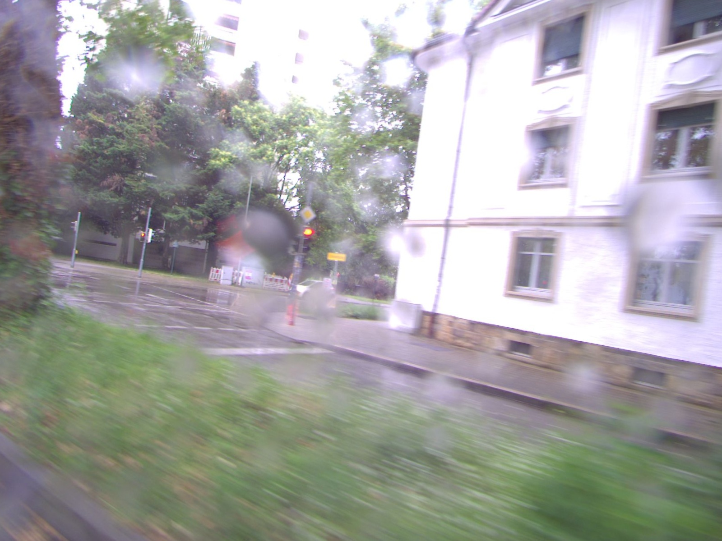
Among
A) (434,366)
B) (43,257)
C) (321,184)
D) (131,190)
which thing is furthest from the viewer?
(321,184)

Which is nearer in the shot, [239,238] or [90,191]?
[90,191]

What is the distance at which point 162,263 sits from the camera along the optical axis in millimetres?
49215

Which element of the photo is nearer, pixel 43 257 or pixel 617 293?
pixel 43 257

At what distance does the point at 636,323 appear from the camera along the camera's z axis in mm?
10221

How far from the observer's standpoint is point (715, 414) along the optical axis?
8343mm

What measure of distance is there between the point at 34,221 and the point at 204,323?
6.23 meters

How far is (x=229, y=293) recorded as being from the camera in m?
33.8

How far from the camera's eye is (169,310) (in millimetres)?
13458

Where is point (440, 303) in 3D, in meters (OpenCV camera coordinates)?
(2.66, 1.05, 14.80)

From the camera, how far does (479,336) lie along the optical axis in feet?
42.9

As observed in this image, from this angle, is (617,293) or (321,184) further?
(321,184)

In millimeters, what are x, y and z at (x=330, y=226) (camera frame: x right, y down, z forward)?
(-2615, -3514, 37580)

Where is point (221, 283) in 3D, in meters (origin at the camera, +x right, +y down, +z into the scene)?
(-10.42, 0.93, 33.47)

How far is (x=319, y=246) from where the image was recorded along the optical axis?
3965 centimetres

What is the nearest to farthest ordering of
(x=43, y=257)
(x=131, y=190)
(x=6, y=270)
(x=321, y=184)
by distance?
1. (x=6, y=270)
2. (x=43, y=257)
3. (x=131, y=190)
4. (x=321, y=184)

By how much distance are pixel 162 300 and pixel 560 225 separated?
43.6 feet

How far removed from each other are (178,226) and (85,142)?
29.9ft

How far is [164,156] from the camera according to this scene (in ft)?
111

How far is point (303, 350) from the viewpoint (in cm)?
1000

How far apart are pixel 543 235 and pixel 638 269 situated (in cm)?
245

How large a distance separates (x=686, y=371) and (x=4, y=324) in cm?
1197

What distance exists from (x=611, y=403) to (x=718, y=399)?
256cm
